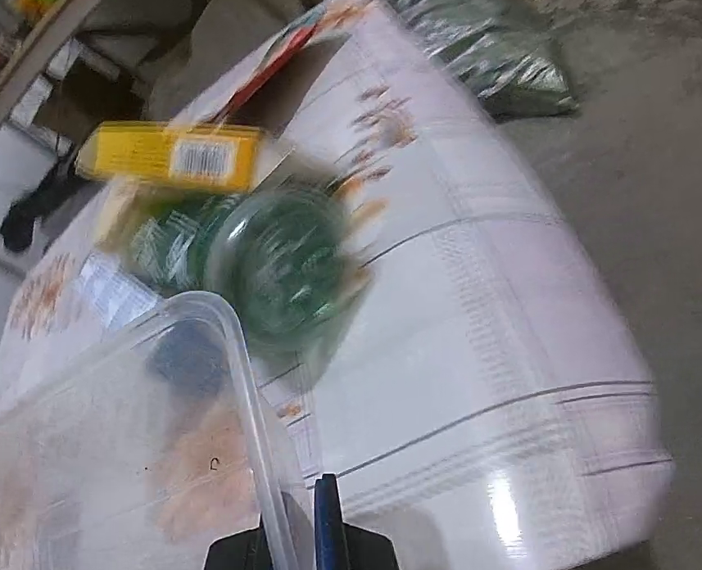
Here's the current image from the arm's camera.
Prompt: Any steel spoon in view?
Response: No

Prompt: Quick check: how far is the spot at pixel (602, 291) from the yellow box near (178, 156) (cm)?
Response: 22.0

